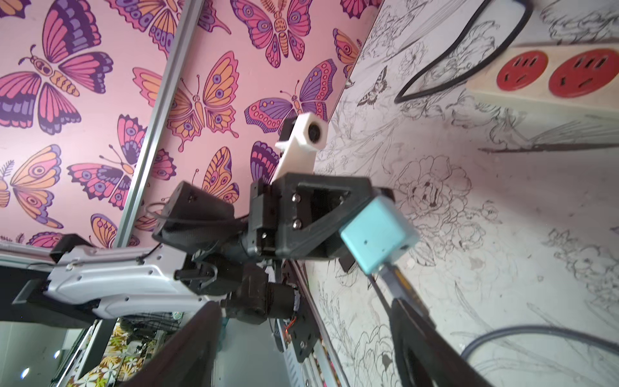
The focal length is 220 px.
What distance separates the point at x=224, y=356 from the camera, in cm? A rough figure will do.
Looks like 73 centimeters.
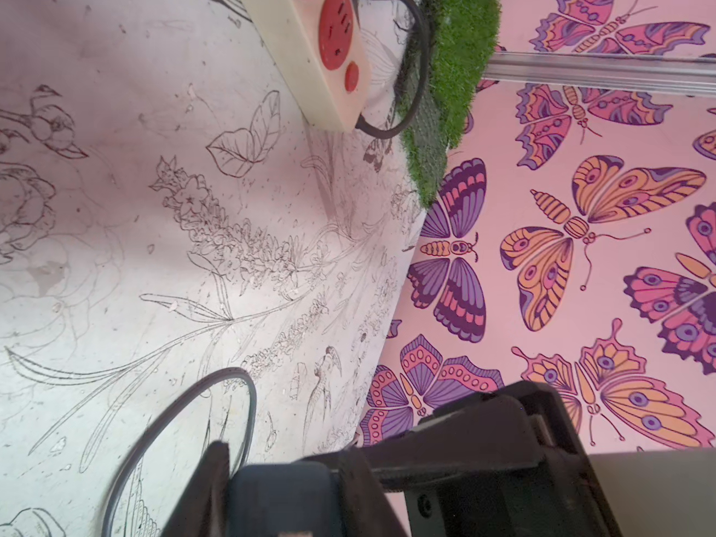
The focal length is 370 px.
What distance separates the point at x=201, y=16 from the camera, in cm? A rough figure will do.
Looks like 15 centimeters.
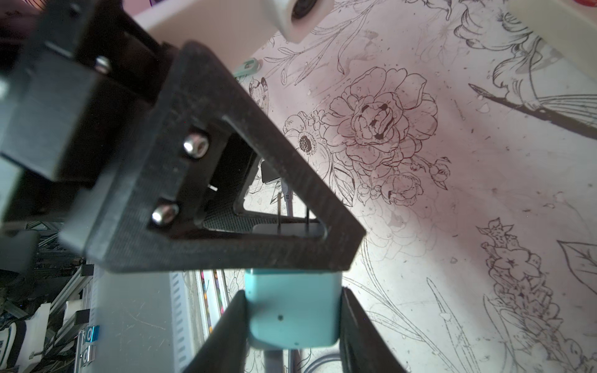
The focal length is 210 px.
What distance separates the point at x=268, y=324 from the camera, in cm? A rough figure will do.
Looks like 8 centimeters.
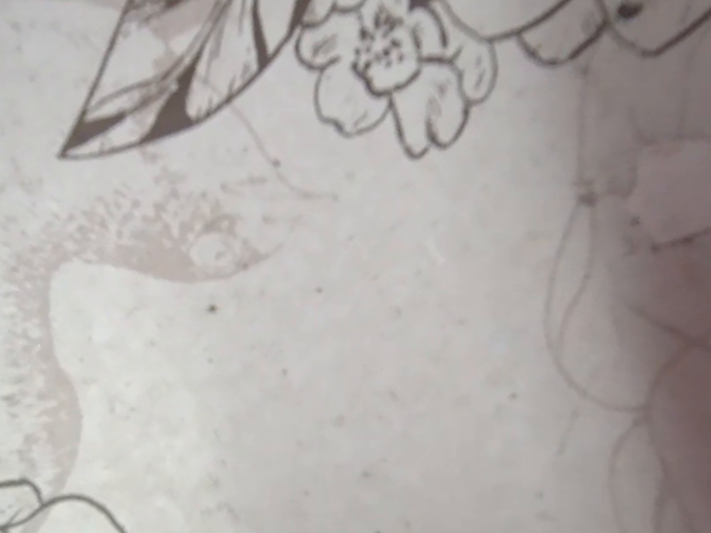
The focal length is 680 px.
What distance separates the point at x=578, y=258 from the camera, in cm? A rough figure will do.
Looks like 9 centimeters.
